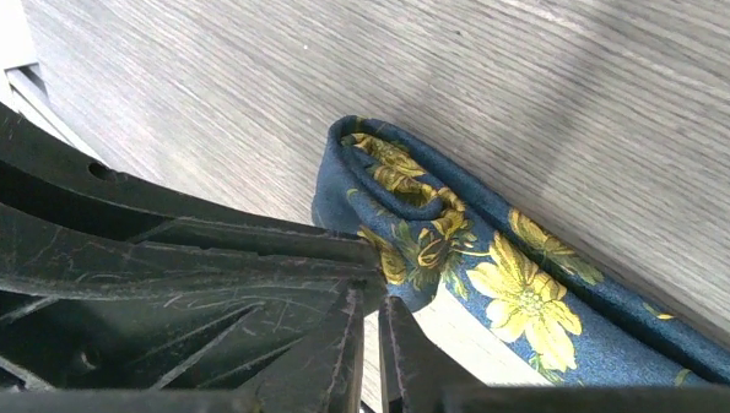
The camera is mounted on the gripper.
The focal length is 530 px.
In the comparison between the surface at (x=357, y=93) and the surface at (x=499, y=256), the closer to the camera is the surface at (x=499, y=256).
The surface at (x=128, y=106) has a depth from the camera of 34cm.
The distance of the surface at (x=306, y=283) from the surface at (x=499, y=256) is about 6cm.
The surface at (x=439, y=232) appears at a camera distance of 16cm.
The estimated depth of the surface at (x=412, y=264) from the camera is 16cm.
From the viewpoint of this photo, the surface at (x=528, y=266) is 16cm away.
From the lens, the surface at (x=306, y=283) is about 14cm away.
